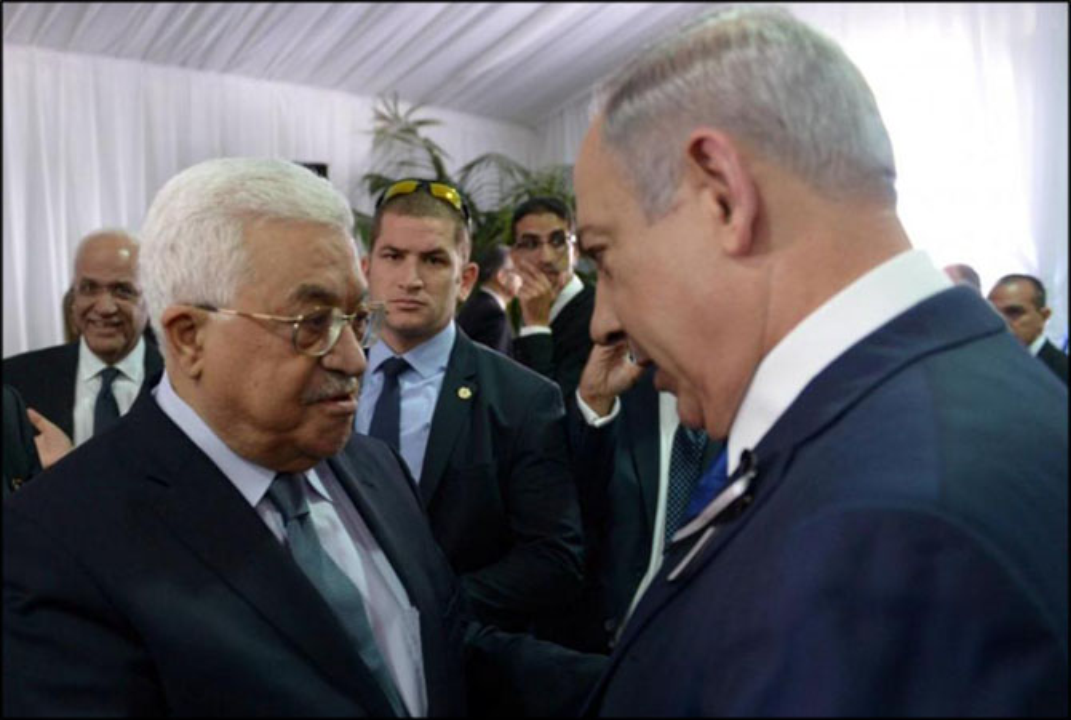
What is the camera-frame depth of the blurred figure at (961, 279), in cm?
270.3
